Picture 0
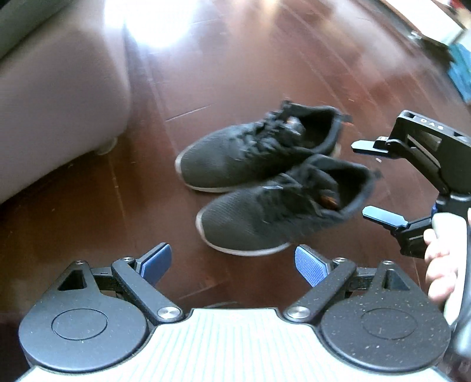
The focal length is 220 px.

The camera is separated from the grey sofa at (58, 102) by 172 mm.
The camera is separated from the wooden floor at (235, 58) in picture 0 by 437 mm.
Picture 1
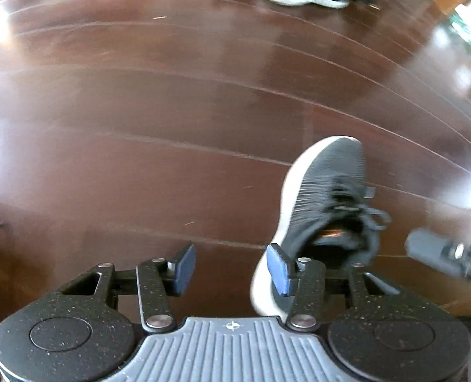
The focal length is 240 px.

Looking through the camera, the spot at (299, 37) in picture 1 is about 388 mm away.
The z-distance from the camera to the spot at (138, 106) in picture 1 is 310 mm.
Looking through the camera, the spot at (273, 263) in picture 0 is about 347 mm away.
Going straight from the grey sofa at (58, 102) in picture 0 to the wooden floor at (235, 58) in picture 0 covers 392 mm.
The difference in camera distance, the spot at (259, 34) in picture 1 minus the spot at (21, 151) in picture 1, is 116 mm.
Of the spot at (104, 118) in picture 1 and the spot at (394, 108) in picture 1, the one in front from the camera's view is the spot at (104, 118) in picture 1.
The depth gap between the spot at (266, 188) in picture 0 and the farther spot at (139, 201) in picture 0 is 53 mm.
